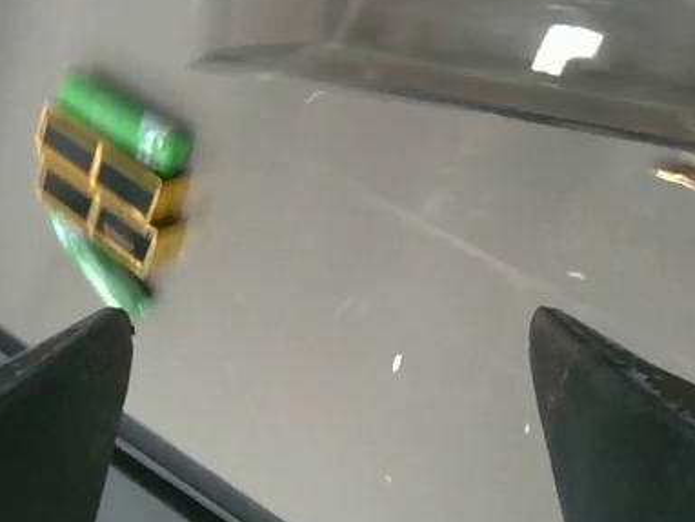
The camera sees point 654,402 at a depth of 9.5 cm.
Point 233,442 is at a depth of 37.9 cm.
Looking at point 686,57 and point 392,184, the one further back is point 392,184.
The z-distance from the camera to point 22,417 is 9.8 cm.
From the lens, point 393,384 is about 32.7 cm away.
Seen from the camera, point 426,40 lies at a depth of 27.5 cm.
